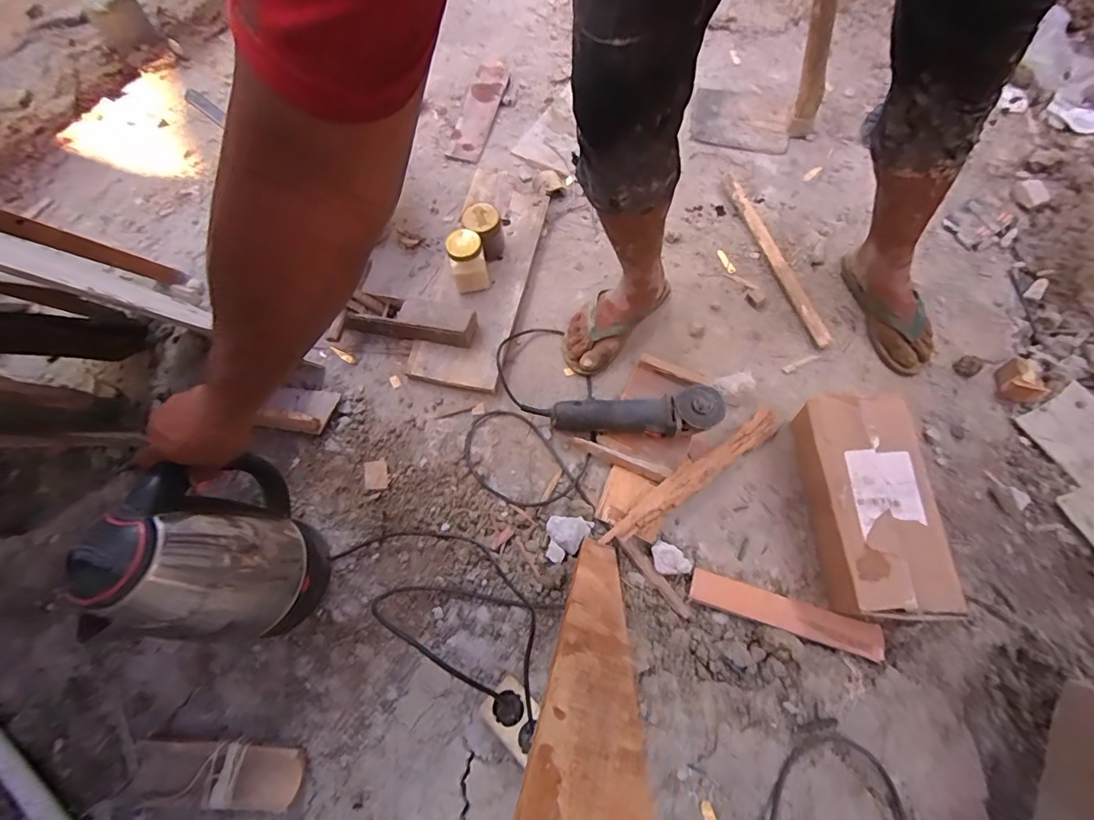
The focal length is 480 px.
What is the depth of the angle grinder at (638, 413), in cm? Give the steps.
Edge pixels: (552, 427), (725, 405)
Real size ≈ 29.3 cm
Size in the image = sqrt((725 - 552)^2 + (427 - 405)^2) = 174 px
Distance from the camera = focal length * real size / size in the image = 480 * 29.3 / 174 = 80.8 cm
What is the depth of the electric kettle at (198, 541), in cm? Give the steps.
Edge pixels: (65, 562), (330, 562)
Real size ≈ 30.1 cm
Size in the image = 330 - 65 = 265 px
Distance from the camera = focal length * real size / size in the image = 480 * 30.1 / 265 = 54.5 cm
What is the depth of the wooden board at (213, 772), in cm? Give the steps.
Edge pixels: (135, 772), (303, 778)
Real size ≈ 19.6 cm
Size in the image = sqrt((303 - 135)^2 + (778 - 772)^2) = 168 px
Distance from the camera = focal length * real size / size in the image = 480 * 19.6 / 168 = 56.0 cm
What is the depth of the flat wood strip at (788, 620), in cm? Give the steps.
Edge pixels: (690, 582), (885, 646)
Real size ≈ 32.2 cm
Size in the image = sqrt((885 - 690)^2 + (646 - 582)^2) = 205 px
Distance from the camera = focal length * real size / size in the image = 480 * 32.2 / 205 = 75.4 cm
